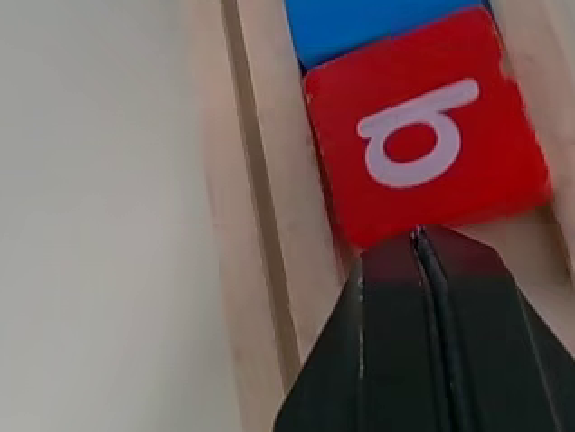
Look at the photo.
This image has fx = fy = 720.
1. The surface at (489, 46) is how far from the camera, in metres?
About 0.105 m
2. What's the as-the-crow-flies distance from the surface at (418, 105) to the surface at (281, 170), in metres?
About 0.024 m
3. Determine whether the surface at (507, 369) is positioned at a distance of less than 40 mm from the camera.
No
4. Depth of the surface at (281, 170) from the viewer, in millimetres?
About 114 mm
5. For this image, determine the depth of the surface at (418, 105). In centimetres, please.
About 10.5 cm
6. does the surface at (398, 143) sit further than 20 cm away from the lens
No
